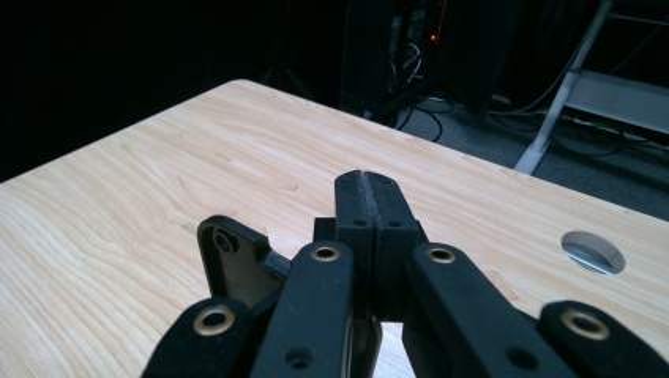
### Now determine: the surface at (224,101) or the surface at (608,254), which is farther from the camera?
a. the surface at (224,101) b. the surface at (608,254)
a

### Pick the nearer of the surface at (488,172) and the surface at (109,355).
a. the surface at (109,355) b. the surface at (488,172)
a

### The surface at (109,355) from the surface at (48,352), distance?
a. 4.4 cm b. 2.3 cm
a

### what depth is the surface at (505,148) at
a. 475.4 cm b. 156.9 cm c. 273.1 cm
b

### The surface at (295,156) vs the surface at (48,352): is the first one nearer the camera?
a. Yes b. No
b

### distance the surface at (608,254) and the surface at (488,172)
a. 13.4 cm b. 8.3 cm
a

